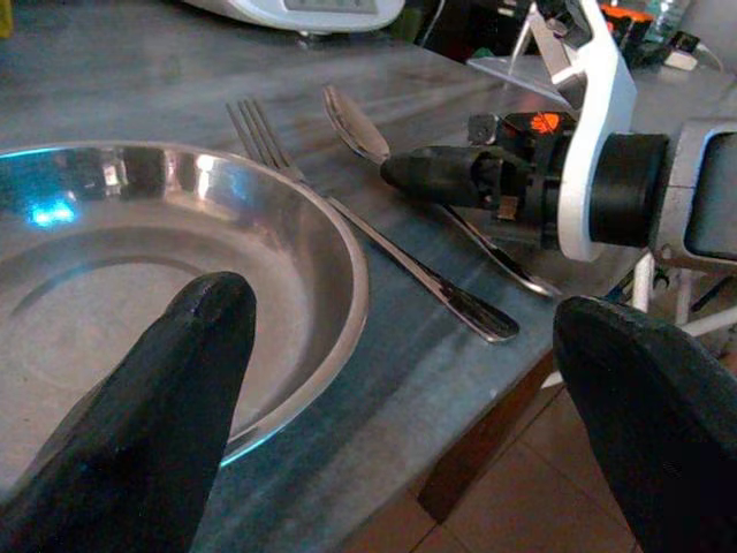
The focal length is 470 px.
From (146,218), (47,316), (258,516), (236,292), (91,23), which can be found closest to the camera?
(236,292)

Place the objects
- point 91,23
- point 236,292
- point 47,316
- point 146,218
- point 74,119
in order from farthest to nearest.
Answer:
point 91,23
point 74,119
point 146,218
point 47,316
point 236,292

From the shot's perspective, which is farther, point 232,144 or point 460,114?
point 460,114

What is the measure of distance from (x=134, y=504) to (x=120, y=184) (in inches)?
6.72

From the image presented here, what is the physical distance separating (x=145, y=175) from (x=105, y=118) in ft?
0.373

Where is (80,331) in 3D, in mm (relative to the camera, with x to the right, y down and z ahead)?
(-100, 19, 158)

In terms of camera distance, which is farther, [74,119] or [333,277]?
[74,119]

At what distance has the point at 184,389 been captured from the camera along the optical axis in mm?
67

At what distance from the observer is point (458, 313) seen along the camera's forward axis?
202 millimetres

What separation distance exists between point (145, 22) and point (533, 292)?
0.437 meters

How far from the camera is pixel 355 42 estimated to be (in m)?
0.525

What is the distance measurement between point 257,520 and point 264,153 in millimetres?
208

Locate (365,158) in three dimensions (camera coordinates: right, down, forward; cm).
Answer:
(-0.5, -7.4, 29.8)

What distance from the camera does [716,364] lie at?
68mm

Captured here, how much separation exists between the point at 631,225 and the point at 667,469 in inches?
5.42

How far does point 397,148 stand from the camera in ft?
1.065

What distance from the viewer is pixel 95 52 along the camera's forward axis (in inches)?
14.08

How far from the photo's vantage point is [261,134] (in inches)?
11.67

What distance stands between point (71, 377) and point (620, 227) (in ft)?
0.662

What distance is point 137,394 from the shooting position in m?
0.061

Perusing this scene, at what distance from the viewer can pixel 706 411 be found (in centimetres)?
6.1

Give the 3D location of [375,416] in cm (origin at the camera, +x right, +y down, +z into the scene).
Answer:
(0.1, 4.8, 15.8)

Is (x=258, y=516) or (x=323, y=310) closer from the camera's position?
(x=258, y=516)
